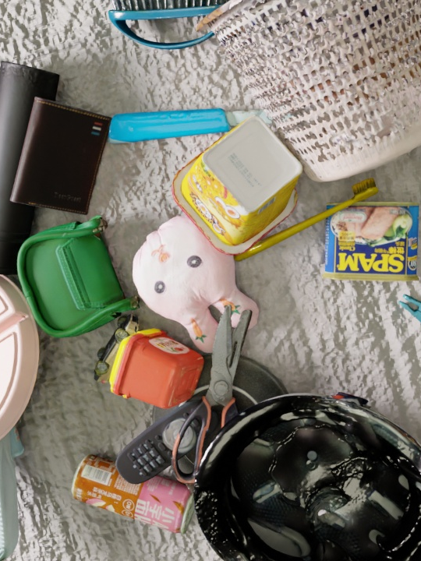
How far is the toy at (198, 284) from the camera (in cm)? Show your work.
Opposite edges: (147, 235), (253, 327)
Actual size ≈ 16.2 cm
Apparent size = sqrt((253 - 147)^2 + (327 - 235)^2) = 140 px
Focal length ≈ 720 px
Depth = focal length * actual size / apparent size = 720 * 16.2 / 140 = 83.3 cm
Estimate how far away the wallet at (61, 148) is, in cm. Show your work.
Opposite edges: (73, 107), (48, 208)
Actual size ≈ 12.0 cm
Apparent size = sqrt((73 - 48)^2 + (208 - 107)^2) = 104 px
Depth = focal length * actual size / apparent size = 720 * 12.0 / 104 = 83.1 cm
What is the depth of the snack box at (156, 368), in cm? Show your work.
Opposite edges: (115, 354), (197, 383)
Actual size ≈ 10.0 cm
Apparent size = sqrt((197 - 115)^2 + (383 - 354)^2) = 87 px
Depth = focal length * actual size / apparent size = 720 * 10.0 / 87 = 82.8 cm
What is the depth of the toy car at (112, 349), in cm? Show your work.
Opposite edges: (133, 314), (96, 380)
Actual size ≈ 9.2 cm
Apparent size = sqrt((133 - 96)^2 + (380 - 314)^2) = 76 px
Depth = focal length * actual size / apparent size = 720 * 9.2 / 76 = 87.2 cm
